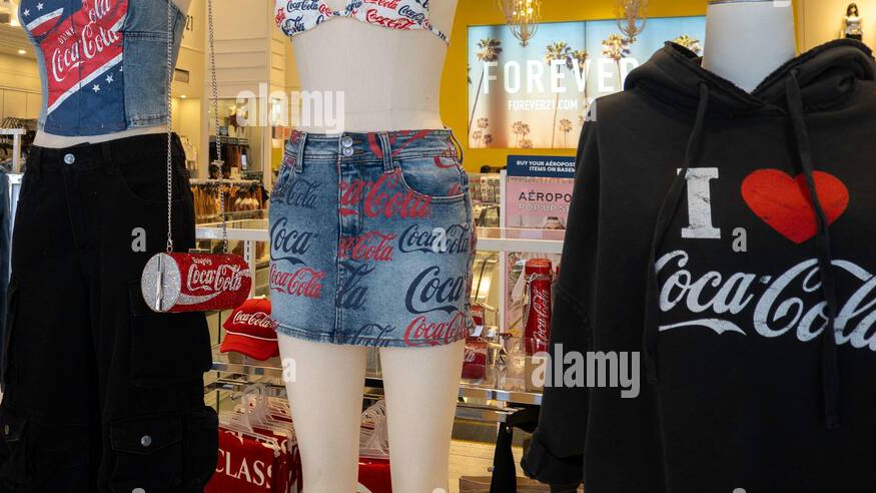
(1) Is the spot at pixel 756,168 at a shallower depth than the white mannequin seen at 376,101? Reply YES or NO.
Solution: YES
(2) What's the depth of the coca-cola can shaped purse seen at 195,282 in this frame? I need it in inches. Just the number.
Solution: 70.7
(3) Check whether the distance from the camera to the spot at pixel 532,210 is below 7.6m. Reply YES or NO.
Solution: YES
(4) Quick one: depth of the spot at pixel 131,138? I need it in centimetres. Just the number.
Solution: 188.9
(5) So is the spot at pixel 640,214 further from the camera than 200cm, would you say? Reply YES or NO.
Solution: NO
